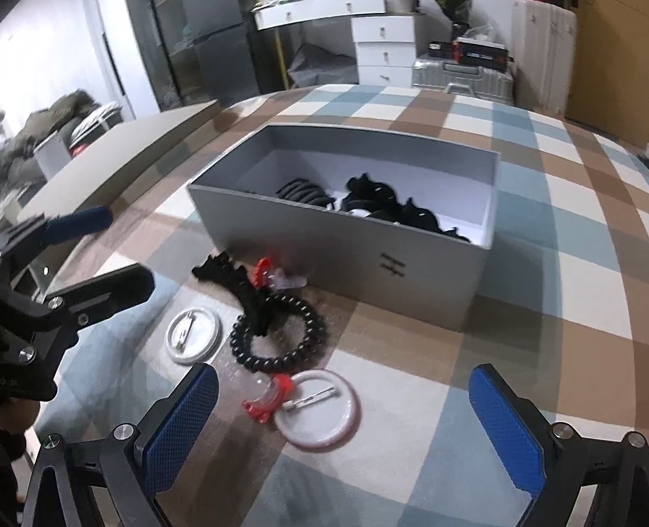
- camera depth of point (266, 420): 133 mm.
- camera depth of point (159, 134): 369 mm.
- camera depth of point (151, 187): 346 mm.
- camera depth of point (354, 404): 135 mm.
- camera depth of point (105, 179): 304 mm.
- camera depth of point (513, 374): 130 mm.
